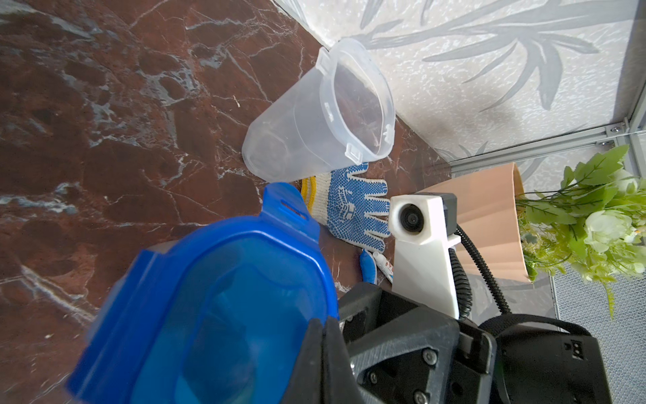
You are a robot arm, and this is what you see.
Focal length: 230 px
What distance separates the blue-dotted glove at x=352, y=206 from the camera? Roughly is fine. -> 0.35 meters
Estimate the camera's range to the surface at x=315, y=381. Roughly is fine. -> 0.06 meters
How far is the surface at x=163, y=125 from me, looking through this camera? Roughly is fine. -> 0.19 meters
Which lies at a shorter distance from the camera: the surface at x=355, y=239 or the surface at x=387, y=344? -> the surface at x=387, y=344
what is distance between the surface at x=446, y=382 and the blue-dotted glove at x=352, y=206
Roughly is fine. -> 0.24 meters
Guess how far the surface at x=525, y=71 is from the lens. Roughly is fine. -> 0.44 meters
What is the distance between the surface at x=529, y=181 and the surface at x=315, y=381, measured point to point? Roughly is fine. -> 0.88 meters
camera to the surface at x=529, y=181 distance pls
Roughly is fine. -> 0.67 meters
